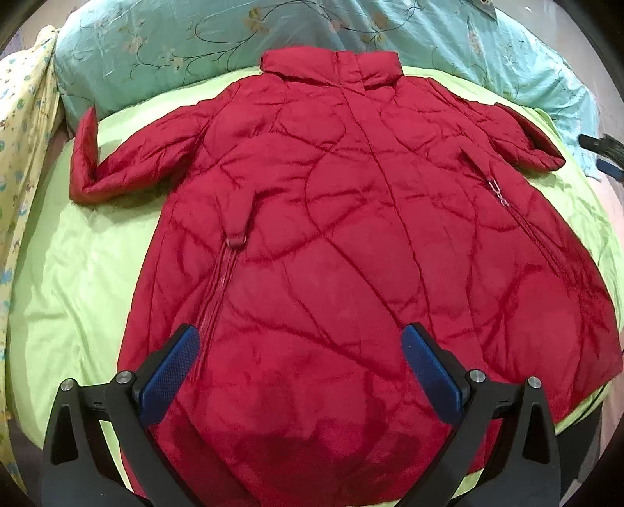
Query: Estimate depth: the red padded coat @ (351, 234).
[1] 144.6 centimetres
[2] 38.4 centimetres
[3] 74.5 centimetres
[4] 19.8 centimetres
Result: 4
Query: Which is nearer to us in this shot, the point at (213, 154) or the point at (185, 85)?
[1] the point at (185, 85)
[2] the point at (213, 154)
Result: 2
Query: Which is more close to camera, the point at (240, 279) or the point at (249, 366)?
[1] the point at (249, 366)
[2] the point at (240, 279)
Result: 1
